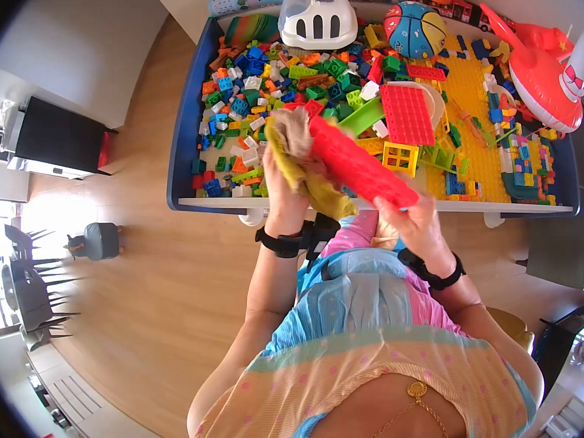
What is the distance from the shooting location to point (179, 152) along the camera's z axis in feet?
1.399

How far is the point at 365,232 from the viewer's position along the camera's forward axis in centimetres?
53.6

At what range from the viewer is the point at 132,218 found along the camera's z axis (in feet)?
4.445

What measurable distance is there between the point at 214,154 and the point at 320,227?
0.318 meters

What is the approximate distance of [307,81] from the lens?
0.420 metres

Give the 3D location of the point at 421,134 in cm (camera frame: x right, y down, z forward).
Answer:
(23.8, -15.7, 35.6)

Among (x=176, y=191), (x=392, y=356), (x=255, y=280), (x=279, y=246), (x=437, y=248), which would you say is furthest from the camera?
(x=176, y=191)

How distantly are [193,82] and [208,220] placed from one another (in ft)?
3.324

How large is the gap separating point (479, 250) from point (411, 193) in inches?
44.55

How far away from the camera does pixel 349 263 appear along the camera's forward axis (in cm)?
43.0

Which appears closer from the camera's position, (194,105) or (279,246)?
(279,246)

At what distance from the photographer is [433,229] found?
221 mm

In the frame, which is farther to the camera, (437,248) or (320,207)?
(320,207)

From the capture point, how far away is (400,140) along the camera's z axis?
1.171 feet

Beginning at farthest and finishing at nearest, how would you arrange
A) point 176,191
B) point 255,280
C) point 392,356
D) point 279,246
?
point 176,191
point 255,280
point 279,246
point 392,356

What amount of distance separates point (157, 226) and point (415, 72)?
1.564m

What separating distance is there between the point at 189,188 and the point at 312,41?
1.390 ft

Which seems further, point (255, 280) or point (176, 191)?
point (176, 191)

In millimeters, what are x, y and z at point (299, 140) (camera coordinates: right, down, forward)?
(6, -79, 222)

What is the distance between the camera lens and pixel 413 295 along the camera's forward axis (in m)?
0.250

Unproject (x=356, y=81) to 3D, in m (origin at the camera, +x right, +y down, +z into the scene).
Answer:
(0.124, -0.275, 0.386)

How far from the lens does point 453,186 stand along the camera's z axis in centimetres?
37.7

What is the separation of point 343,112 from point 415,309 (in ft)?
1.188
